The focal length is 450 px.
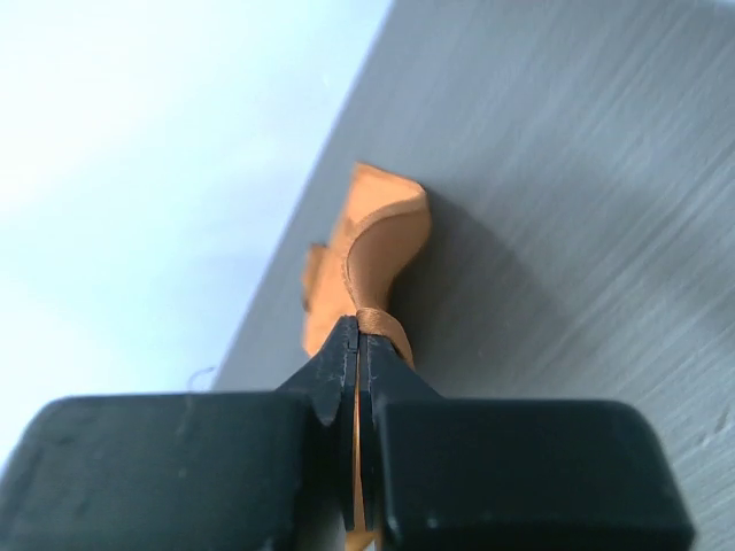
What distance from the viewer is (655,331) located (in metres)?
0.299

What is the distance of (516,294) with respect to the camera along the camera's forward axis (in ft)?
1.250

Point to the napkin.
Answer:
(373,247)

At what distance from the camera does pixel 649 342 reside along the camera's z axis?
11.87 inches

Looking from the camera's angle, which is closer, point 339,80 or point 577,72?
point 577,72

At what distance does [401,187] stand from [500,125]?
124 mm

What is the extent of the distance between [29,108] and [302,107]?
0.289 metres

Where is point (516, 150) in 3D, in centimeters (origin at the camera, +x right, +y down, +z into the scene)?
(12.8, -10.8, 39.0)

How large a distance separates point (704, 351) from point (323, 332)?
15.56 inches

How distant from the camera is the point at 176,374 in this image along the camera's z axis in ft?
2.729

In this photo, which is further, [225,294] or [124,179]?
[225,294]

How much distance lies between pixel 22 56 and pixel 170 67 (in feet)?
0.418

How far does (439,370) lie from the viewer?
44.0 cm

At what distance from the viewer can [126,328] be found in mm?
697

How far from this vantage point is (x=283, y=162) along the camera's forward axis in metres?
0.618

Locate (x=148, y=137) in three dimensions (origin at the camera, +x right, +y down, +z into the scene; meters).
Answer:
(-0.254, -0.159, 0.514)

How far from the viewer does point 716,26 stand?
284 millimetres

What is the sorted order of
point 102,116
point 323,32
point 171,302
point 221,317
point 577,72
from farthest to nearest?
point 221,317, point 171,302, point 323,32, point 102,116, point 577,72
